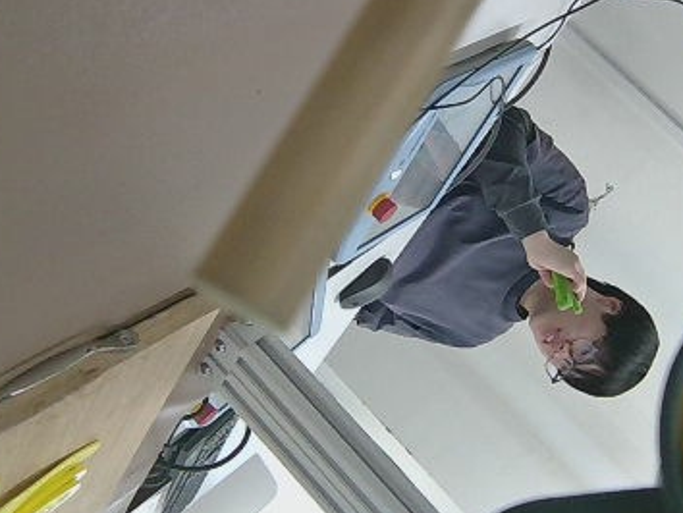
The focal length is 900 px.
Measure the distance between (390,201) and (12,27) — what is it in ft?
2.476

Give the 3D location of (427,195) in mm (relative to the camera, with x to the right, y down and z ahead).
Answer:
(113, -80, 1174)

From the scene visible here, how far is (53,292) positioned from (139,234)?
1.83 inches

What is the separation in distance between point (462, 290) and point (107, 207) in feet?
4.532

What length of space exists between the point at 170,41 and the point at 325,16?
93mm

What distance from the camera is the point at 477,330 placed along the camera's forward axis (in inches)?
71.33

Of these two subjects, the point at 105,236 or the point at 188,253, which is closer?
the point at 105,236

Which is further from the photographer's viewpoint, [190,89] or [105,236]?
[105,236]

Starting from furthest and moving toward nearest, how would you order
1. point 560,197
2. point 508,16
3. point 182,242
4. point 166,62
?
point 560,197 > point 508,16 > point 182,242 > point 166,62

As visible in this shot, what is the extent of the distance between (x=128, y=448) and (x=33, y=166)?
37.6 centimetres

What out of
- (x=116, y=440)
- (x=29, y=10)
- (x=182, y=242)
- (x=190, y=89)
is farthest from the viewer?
(x=116, y=440)

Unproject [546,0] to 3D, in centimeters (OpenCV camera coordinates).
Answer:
(24.1, -30.1, 102.6)

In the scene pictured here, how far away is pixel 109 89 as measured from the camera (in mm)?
326

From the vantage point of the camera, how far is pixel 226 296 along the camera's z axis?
76mm

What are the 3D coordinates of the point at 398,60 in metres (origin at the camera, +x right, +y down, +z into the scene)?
(0.005, -0.018, 0.081)

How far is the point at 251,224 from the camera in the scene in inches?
3.06

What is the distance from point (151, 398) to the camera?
0.604m

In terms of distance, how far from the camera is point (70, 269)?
0.415 meters

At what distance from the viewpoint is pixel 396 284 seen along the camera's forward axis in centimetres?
173.0

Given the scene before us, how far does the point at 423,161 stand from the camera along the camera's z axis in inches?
40.67

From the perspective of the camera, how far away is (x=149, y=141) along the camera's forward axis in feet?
1.228

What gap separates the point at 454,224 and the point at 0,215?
4.393 feet

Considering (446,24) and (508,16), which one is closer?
(446,24)
